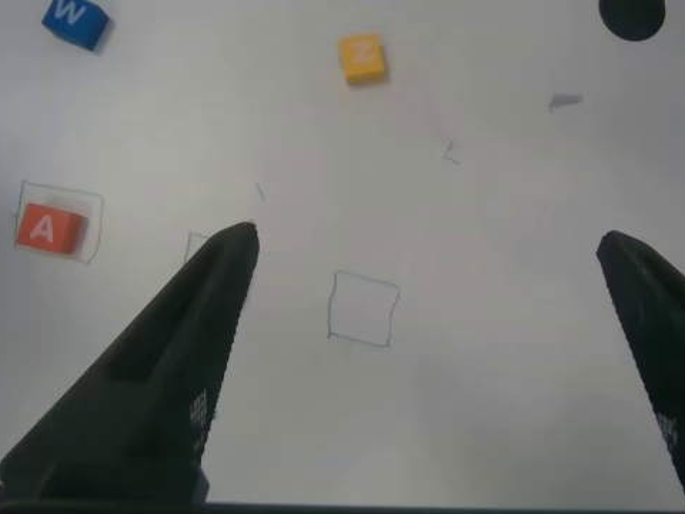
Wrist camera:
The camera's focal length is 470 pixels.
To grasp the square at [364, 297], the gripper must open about 46 millimeters.
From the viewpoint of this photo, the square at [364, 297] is 350 millimeters away.
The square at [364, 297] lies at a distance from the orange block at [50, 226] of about 223 millimeters.
